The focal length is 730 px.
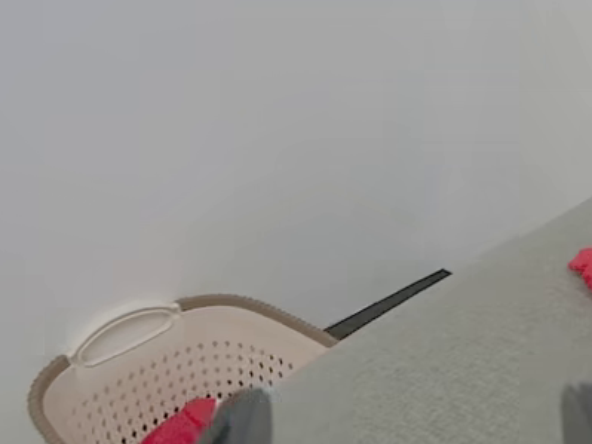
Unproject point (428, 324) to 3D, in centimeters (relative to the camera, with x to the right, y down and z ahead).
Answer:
(6.2, 4.9, 33.9)

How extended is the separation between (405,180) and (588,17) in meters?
0.292

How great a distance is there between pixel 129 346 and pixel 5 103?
0.268m

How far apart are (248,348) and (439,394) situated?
0.514m

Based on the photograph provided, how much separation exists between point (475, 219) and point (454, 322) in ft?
2.049

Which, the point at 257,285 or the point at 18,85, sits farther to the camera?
the point at 257,285

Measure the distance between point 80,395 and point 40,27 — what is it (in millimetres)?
345

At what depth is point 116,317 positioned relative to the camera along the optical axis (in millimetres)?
789

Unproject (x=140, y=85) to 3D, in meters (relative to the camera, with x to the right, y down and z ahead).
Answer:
(-0.138, -0.122, 0.714)

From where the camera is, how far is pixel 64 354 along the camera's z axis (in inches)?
30.72

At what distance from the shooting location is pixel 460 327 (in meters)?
0.332

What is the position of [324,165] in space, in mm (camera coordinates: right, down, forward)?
(34, -62, 846)

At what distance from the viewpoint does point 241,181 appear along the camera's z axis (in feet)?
2.629

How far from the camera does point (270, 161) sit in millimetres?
809

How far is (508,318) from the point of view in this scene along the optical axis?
33.2cm

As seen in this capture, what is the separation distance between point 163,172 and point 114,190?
49 millimetres

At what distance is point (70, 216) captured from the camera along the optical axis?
729mm

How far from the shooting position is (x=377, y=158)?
0.882m

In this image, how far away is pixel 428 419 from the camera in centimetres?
28.5
